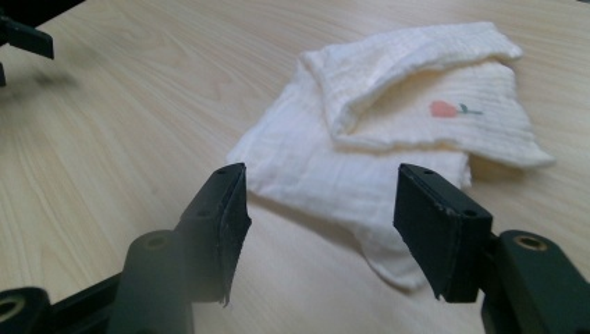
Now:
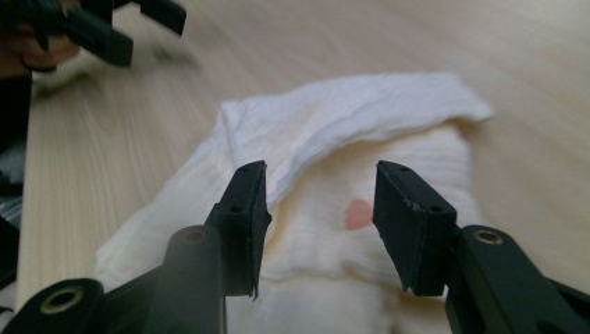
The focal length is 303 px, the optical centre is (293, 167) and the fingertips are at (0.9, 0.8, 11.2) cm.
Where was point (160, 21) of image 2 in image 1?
[29, 49]
